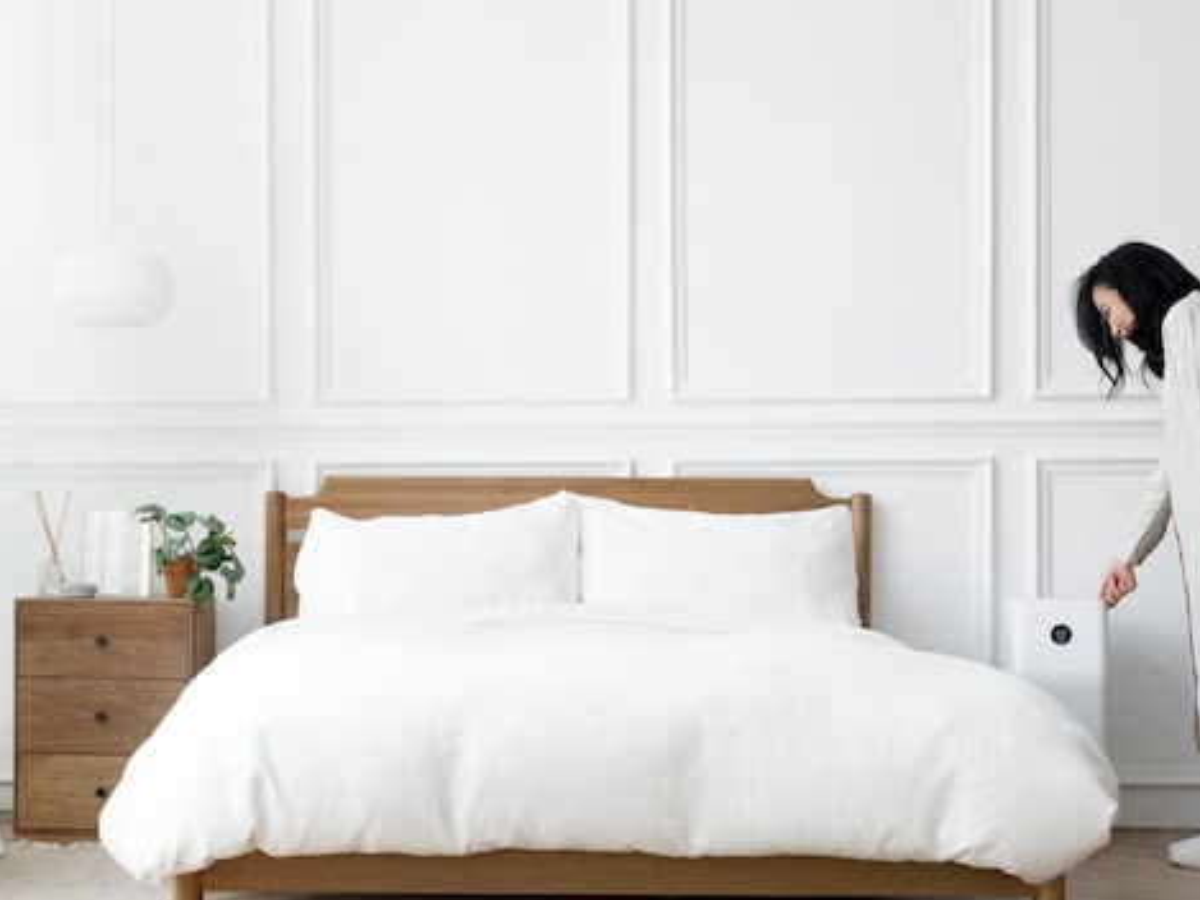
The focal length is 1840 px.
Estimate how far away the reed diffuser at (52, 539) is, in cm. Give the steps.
Edges: (44, 492), (44, 595)
Physical size ≈ 29.7 cm
Apparent size = 595 - 492 = 103 px
Distance from the camera = focal length * physical size / apparent size = 1840 * 29.7 / 103 = 530.6 cm
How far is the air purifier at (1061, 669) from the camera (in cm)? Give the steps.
Edges: (1097, 600), (1097, 741)
Physical size ≈ 38.6 cm
Apparent size = 741 - 600 = 141 px
Distance from the camera = focal length * physical size / apparent size = 1840 * 38.6 / 141 = 503.7 cm
